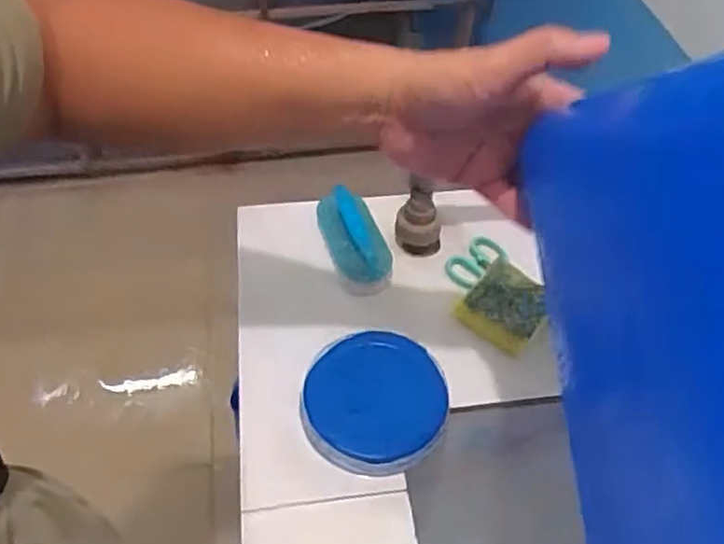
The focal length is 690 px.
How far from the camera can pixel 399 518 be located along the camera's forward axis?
0.530 metres

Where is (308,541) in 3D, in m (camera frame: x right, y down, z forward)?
(-0.039, 0.197, 0.518)

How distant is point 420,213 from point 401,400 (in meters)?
0.190

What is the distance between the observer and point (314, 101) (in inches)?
16.26

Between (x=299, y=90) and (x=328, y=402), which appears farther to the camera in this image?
(x=328, y=402)

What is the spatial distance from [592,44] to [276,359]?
0.408 metres

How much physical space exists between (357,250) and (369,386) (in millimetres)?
142

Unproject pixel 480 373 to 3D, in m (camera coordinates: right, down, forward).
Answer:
(0.105, 0.089, 0.618)

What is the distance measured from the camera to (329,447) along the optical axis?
21.76 inches

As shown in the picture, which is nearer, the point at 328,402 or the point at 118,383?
the point at 328,402

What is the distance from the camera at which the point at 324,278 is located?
68.2 cm

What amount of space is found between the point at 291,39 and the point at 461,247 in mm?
382

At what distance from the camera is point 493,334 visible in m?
0.632

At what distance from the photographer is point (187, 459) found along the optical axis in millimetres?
1497

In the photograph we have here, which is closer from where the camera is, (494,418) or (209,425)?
(494,418)

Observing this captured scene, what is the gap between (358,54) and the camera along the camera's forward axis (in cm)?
40.7

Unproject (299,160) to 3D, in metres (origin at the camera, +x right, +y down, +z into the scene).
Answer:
(-0.178, -0.316, 1.933)

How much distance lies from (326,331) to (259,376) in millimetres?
73

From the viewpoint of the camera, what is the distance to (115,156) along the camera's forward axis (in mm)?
1988

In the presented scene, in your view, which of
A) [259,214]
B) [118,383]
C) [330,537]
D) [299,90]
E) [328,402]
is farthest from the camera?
[118,383]

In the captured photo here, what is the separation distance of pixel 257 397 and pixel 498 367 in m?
0.221

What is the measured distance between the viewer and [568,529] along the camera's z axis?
89.4cm

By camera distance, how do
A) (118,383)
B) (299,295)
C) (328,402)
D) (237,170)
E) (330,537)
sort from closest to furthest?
(330,537), (328,402), (299,295), (118,383), (237,170)
